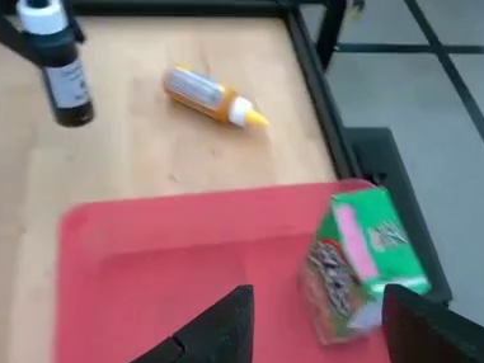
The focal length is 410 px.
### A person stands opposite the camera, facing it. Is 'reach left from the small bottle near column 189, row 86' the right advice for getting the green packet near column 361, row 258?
Yes

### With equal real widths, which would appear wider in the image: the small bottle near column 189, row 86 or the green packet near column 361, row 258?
The green packet

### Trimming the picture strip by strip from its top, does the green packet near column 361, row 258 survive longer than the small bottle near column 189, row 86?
Yes

